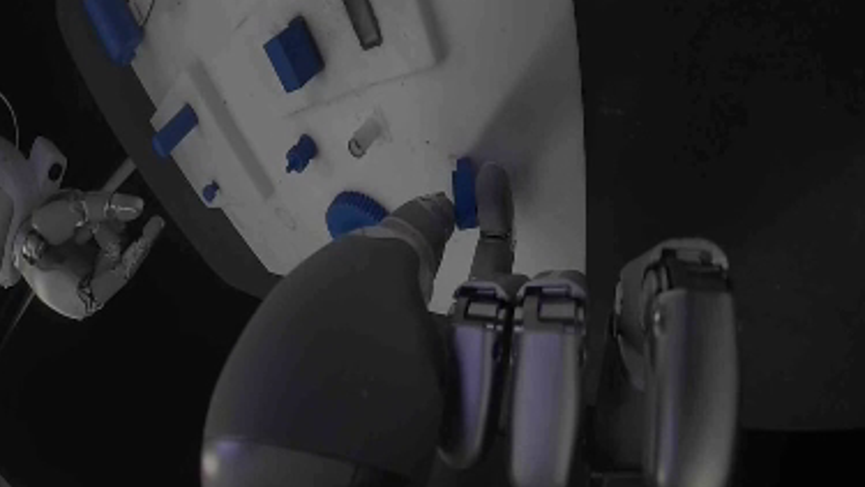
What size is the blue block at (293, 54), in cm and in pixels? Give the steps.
Physical span ≈ 2.0 cm
Endpoints: (281, 30), (306, 80)
Span in the image = √((306 - 281)² + (80 - 30)²) = 56 px
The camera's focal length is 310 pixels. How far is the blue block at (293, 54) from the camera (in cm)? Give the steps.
Distance from the camera = focal length × physical span / span in the image = 310 × 2.0 / 56 = 11.1 cm
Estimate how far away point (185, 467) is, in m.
0.923
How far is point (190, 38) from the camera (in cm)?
16.3
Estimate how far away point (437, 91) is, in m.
0.123
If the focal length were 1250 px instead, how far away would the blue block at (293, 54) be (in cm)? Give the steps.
Distance from the camera = focal length × physical span / span in the image = 1250 × 2.0 / 56 = 44.6 cm
